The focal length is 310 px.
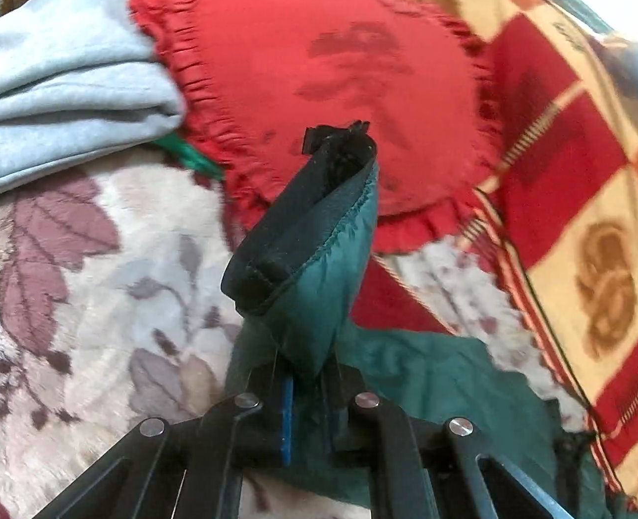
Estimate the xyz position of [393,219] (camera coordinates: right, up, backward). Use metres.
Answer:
(0.082, 0.044, -0.329)

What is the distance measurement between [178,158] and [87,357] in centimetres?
16.6

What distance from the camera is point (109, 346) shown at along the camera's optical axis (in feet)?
0.541

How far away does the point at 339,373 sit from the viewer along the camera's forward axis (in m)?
0.089

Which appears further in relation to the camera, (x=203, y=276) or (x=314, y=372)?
(x=203, y=276)

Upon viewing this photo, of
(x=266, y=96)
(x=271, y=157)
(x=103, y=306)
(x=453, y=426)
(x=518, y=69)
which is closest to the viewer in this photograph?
(x=453, y=426)

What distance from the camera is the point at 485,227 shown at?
0.332 meters

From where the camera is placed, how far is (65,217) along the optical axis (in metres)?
0.146

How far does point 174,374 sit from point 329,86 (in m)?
0.249

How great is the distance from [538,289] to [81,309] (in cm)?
45.8

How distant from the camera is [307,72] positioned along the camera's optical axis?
209mm

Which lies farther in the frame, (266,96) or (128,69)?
(266,96)

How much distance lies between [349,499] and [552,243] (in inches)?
14.26

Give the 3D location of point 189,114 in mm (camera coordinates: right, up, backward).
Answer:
(-98, 112, -201)

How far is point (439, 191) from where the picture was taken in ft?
0.998

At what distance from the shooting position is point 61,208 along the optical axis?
14.4 cm

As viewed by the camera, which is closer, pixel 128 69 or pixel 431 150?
pixel 128 69

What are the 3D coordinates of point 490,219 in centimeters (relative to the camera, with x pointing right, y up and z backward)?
(20.9, 5.0, -33.1)

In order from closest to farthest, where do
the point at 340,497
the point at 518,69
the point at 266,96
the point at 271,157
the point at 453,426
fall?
the point at 453,426 → the point at 340,497 → the point at 266,96 → the point at 271,157 → the point at 518,69

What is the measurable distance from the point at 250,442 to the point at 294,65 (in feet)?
0.791

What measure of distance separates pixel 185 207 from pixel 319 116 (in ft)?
0.415

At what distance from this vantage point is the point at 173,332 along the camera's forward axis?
0.206 metres

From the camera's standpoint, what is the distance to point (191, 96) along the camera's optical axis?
194mm
